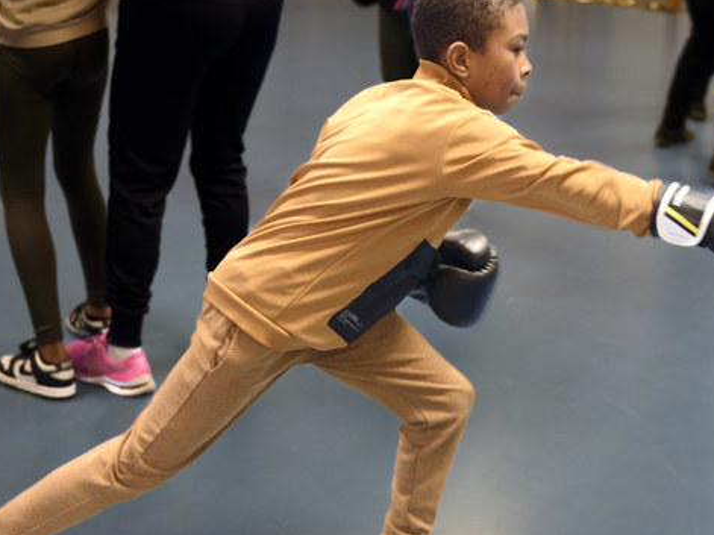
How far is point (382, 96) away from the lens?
170cm

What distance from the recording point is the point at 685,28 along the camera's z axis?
22.8 ft

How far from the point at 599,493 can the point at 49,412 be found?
1.19m

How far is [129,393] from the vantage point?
2759 mm

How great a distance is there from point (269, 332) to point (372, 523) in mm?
686

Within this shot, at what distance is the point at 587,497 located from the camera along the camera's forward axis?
2306 millimetres

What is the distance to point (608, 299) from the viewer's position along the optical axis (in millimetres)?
3234

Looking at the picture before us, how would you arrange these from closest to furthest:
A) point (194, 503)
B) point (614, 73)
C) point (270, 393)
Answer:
point (194, 503) < point (270, 393) < point (614, 73)

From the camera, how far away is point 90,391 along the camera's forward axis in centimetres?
279

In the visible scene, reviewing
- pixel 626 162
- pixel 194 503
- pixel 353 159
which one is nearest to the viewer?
pixel 353 159

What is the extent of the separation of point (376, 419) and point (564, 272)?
3.31ft

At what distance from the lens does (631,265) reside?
348 cm

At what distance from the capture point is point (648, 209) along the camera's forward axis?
1.57 m

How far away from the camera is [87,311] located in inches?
119

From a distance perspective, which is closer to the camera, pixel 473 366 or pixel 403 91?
pixel 403 91

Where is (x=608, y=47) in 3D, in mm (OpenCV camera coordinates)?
(1330, -1162, 6435)

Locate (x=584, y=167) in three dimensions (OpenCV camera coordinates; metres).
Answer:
(0.29, -0.13, 1.56)

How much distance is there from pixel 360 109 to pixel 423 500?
0.63 metres

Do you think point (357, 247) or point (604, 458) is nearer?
point (357, 247)

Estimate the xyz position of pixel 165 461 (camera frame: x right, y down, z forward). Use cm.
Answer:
(-28, 28, 179)

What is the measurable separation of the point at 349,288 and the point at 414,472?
1.18 feet

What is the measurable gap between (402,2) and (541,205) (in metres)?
1.96
